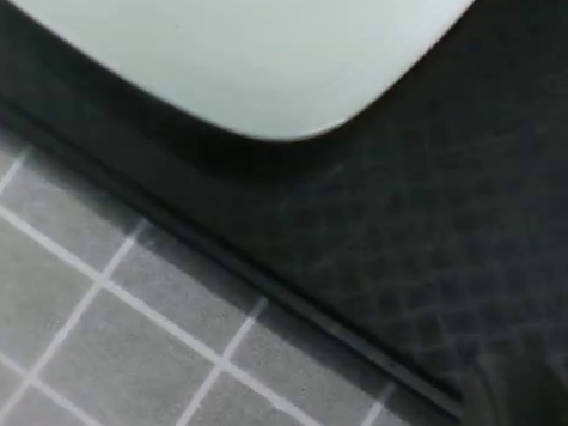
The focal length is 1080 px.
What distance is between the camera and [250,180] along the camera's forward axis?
0.370 metres

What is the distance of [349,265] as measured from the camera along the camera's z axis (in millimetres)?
362

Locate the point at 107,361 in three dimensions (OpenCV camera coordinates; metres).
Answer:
(-0.058, 0.048, 0.353)

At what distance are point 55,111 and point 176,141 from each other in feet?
0.145

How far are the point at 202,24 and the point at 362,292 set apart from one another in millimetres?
111

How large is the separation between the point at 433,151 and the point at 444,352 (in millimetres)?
69

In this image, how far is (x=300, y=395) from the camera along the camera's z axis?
0.352 meters

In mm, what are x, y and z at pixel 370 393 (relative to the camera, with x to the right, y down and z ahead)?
(27, 57, 353)

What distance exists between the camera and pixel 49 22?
1.236 feet

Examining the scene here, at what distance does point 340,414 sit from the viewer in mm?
351

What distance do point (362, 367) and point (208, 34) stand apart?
127 mm

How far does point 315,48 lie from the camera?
377 millimetres

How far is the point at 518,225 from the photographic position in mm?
370

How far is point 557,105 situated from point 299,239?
10.3 cm

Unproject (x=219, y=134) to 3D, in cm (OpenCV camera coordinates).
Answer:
(-2.2, -2.7, 37.5)

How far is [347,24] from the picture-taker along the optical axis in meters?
0.380

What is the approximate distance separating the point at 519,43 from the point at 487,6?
0.018 meters

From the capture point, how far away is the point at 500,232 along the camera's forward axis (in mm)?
369
